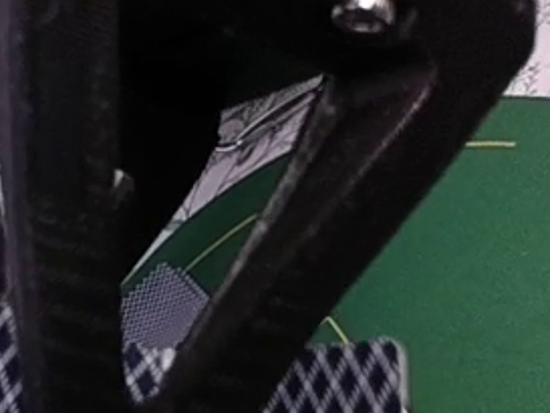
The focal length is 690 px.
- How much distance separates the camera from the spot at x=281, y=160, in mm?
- ~451 millimeters
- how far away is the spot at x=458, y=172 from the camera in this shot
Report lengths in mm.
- ~380 millimeters
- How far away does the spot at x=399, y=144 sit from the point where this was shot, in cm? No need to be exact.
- ~8 centimeters
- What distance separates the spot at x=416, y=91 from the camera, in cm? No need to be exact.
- ~8 centimeters
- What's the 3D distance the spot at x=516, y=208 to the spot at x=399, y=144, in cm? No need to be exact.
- ~29 centimeters
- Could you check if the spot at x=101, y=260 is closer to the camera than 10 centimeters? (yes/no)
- yes
